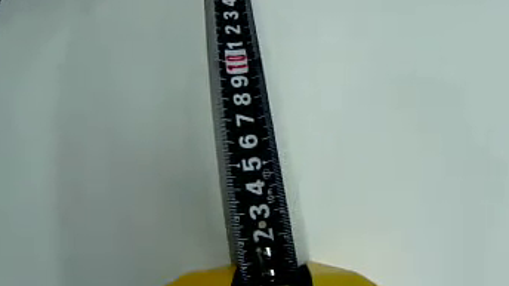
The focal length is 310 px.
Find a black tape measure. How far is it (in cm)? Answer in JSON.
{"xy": [258, 214], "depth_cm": 12.0}
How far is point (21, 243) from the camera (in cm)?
12.8
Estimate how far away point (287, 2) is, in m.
0.175
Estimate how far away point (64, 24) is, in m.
0.178
